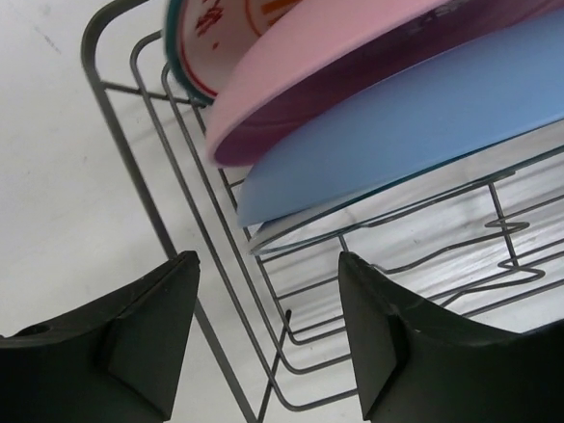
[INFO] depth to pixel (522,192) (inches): 11
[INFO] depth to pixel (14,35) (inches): 11
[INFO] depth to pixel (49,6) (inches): 11
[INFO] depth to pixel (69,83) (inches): 11
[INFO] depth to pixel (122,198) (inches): 12
